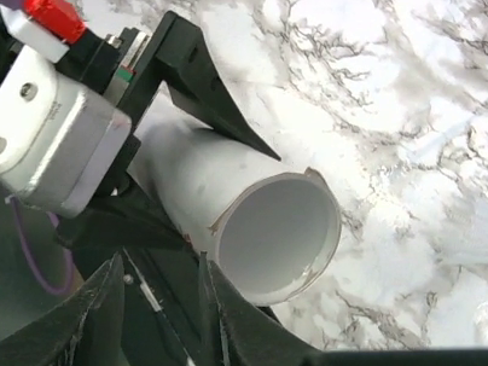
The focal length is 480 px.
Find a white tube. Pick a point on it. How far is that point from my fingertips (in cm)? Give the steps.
Where the fingertips would meet: pixel (160, 270), depth ≈ 14.9 cm
White tube: pixel (263, 220), depth ≈ 21.7 cm
Forward = object depth - fingertip depth = 21.7 - 14.9 = 6.8 cm
Right of the fingertips ≈ 4.5 cm
Down from the fingertips ≈ -1.4 cm
Straight-line distance = √(forward² + right² + down²) = √(6.8² + 4.5² + (-1.4)²) = 8.3 cm
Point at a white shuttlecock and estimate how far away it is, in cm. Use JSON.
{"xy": [483, 236], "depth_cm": 40.3}
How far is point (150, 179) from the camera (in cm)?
29.0
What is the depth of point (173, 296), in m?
0.506
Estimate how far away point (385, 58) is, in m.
0.467
